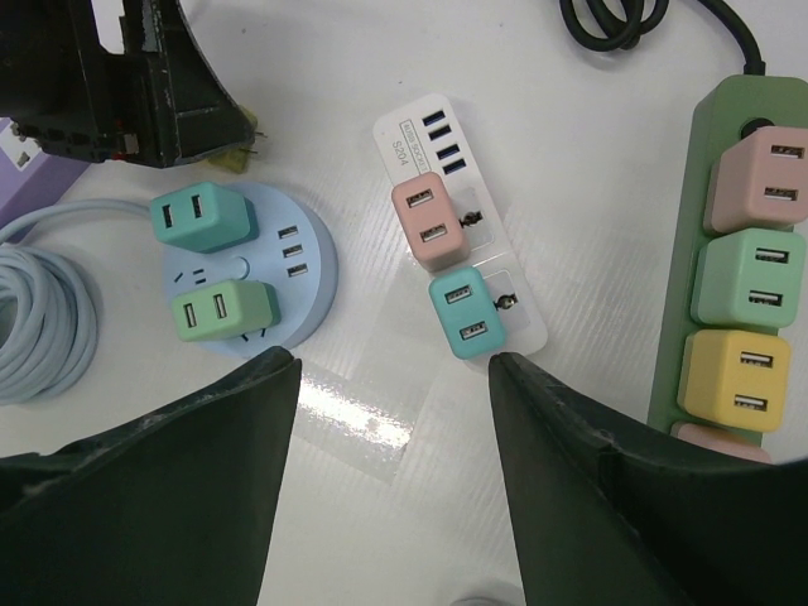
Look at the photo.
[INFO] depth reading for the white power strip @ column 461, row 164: 28 cm
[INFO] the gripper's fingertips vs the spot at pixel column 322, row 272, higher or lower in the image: lower
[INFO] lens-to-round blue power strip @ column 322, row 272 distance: 29 cm
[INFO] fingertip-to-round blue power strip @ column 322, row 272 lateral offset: 4 cm to the left
